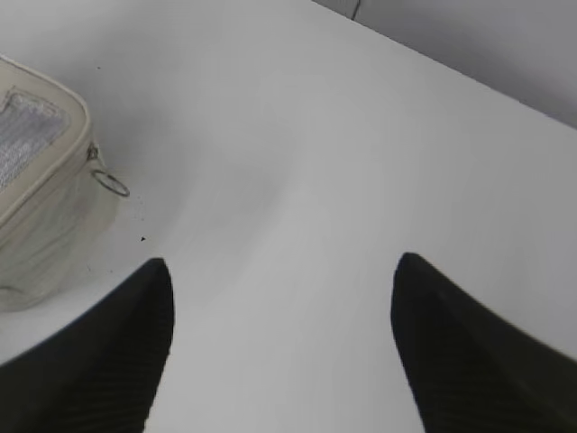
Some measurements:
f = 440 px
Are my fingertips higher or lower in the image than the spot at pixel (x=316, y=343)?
The fingertips are higher in the image.
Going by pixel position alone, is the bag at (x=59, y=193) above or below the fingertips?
In the shot, the bag at (x=59, y=193) is above the fingertips.
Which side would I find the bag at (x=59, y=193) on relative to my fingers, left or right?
For the bag at (x=59, y=193), it's left.
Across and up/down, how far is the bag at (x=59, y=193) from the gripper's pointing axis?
Go 13.6 centimeters left and 3.6 centimeters down.
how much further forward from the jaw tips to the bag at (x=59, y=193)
15.4 centimeters more.
